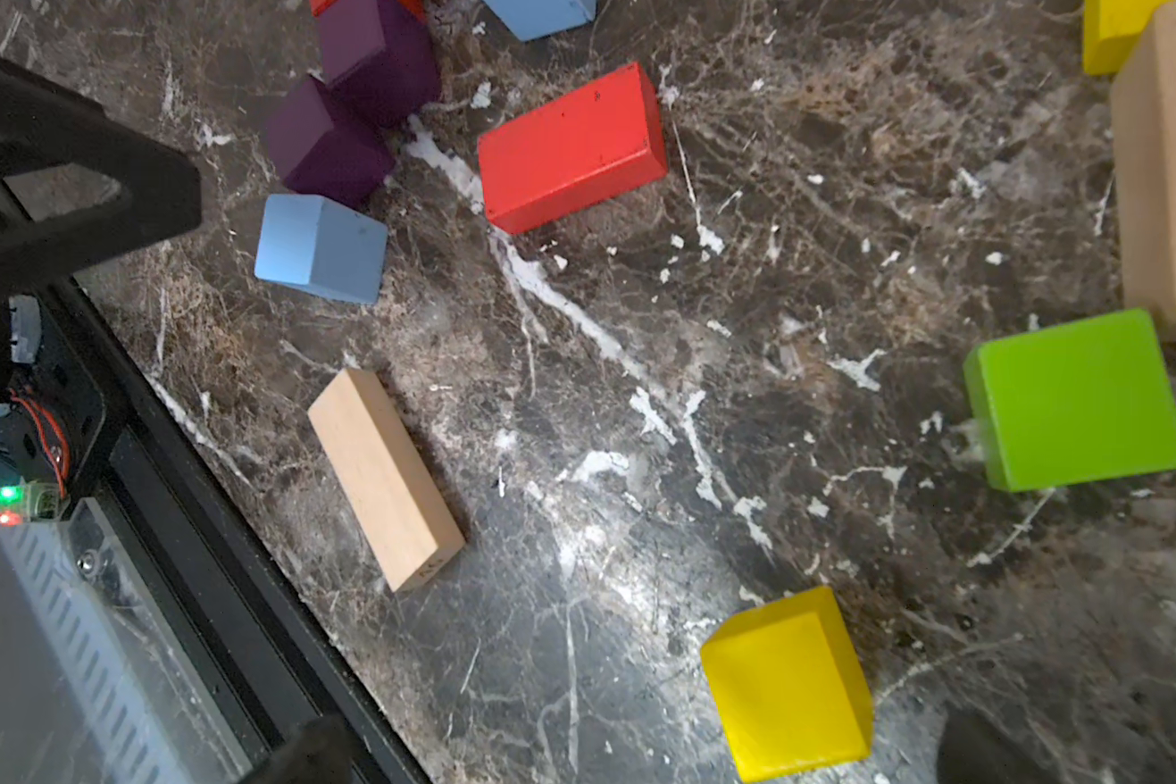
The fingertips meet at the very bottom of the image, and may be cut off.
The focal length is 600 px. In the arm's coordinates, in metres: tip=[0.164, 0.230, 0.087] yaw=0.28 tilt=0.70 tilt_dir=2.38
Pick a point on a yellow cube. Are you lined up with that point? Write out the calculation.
Yellow cube: at (784, 674)
Spot straight below the gripper: (726, 663)
Error right in the image ≈ 0.013 m
Error up in the image ≈ -0.001 m
Image right, in the arm's axes = (cos(yaw), sin(yaw)) = (cos(0.28), sin(0.28)) = (0.961, 0.276)
Image up, in the arm's axes = (-sin(yaw), cos(yaw)) = (-0.276, 0.961)
Move = error right * image right + error up * image up = 0.013 * (0.961, 0.276) + (-0.001) * (-0.276, 0.961) = (0.013, 0.003) m
New position = tip + move = (0.164, 0.230) + (0.013, 0.003) = (0.177, 0.233) m
Distance to move = sqrt(0.013^2 + 0.003^2) = 0.013 m
Lined up (within 0.02 m)? 0.013 < 0.02, so yes
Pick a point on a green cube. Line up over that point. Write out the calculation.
Green cube: at (1070, 392)
Spot straight below the gripper: (726, 663)
Error right in the image ≈ 0.071 m
Error up in the image ≈ 0.056 m
Image right, in the arm's axes = (cos(yaw), sin(yaw)) = (cos(0.28), sin(0.28)) = (0.961, 0.276)
Image up, in the arm's axes = (-sin(yaw), cos(yaw)) = (-0.276, 0.961)
Move = error right * image right + error up * image up = 0.071 * (0.961, 0.276) + 0.056 * (-0.276, 0.961) = (0.053, 0.073) m
New position = tip + move = (0.164, 0.230) + (0.053, 0.073) = (0.217, 0.303) m
Distance to move = sqrt(0.053^2 + 0.073^2) = 0.090 m
Already lined up (within 0.02 m)? 0.090 >= 0.02, so no
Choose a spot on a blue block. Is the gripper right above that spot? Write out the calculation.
Blue block: at (320, 243)
Spot straight below the gripper: (726, 663)
Error right in the image ≈ -0.144 m
Error up in the image ≈ 0.115 m
Image right, in the arm's axes = (cos(yaw), sin(yaw)) = (cos(0.28), sin(0.28)) = (0.961, 0.276)
Image up, in the arm's axes = (-sin(yaw), cos(yaw)) = (-0.276, 0.961)
Move = error right * image right + error up * image up = -0.144 * (0.961, 0.276) + 0.115 * (-0.276, 0.961) = (-0.170, 0.071) m
New position = tip + move = (0.164, 0.230) + (-0.170, 0.071) = (-0.006, 0.301) m
Distance to move = sqrt((-0.170)^2 + 0.071^2) = 0.184 m
Lined up (within 0.02 m)? 0.184 >= 0.02, so no
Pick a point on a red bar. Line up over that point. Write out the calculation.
Red bar: at (582, 150)
Spot straight below the gripper: (726, 663)
Error right in the image ≈ -0.047 m
Error up in the image ≈ 0.134 m
Image right, in the arm's axes = (cos(yaw), sin(yaw)) = (cos(0.28), sin(0.28)) = (0.961, 0.276)
Image up, in the arm's axes = (-sin(yaw), cos(yaw)) = (-0.276, 0.961)
Move = error right * image right + error up * image up = -0.047 * (0.961, 0.276) + 0.134 * (-0.276, 0.961) = (-0.082, 0.116) m
New position = tip + move = (0.164, 0.230) + (-0.082, 0.116) = (0.082, 0.346) m
Distance to move = sqrt((-0.082)^2 + 0.116^2) = 0.142 m
Already lined up (within 0.02 m)? 0.142 >= 0.02, so no
